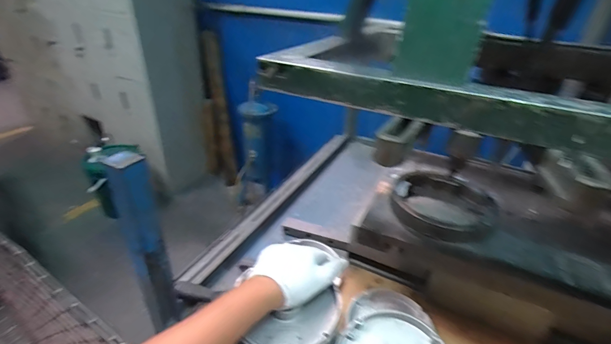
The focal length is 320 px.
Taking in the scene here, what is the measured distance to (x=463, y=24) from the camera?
275 millimetres

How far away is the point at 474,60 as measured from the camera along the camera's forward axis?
11.15 inches

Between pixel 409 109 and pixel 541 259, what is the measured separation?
12.81 inches

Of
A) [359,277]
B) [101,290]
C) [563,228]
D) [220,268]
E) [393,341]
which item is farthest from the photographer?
[101,290]

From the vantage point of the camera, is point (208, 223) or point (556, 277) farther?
point (208, 223)

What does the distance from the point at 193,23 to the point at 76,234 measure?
4.803 ft

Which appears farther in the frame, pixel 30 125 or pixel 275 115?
pixel 30 125

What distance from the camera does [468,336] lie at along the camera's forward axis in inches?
20.75

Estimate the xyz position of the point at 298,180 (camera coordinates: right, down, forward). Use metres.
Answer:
(-0.024, 0.030, 1.109)

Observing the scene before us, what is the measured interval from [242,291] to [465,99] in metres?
0.308

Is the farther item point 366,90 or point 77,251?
point 77,251

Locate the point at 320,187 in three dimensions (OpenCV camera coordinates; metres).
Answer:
(0.056, 0.054, 1.156)

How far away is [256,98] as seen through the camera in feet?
5.361

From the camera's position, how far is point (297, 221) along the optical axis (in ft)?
3.051

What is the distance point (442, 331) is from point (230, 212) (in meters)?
1.688

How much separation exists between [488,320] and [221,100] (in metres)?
2.019

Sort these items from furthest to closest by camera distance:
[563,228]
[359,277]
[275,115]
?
1. [275,115]
2. [359,277]
3. [563,228]

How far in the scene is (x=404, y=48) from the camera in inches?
11.94

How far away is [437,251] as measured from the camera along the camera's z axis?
0.486m

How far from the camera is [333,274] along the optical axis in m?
0.430

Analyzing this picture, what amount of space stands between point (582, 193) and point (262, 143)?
1.696 metres

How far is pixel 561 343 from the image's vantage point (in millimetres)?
479

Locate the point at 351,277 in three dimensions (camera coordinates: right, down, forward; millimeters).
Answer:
(87, 201, 607)
